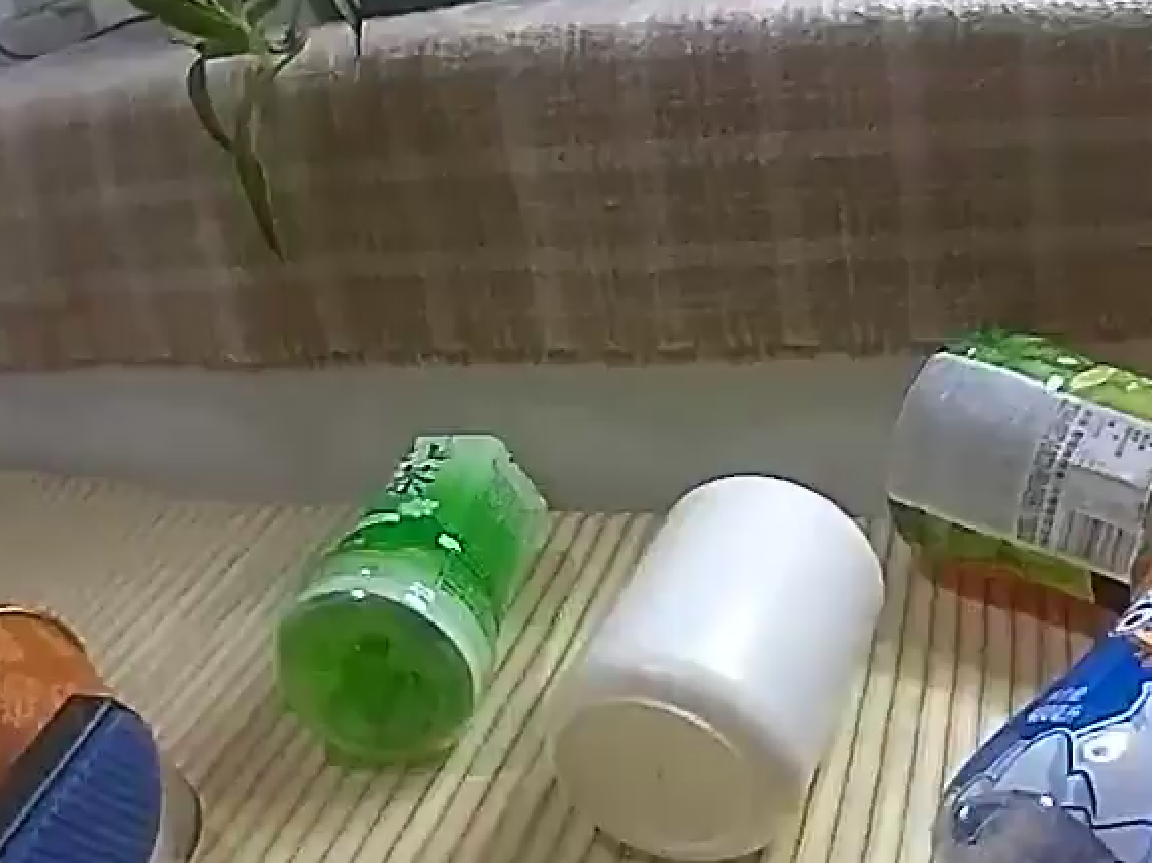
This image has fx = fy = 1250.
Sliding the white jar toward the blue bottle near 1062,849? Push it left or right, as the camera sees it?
Right
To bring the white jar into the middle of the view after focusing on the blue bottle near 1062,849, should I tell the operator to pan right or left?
Left
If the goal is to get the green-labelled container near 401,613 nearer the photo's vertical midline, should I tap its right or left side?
Left
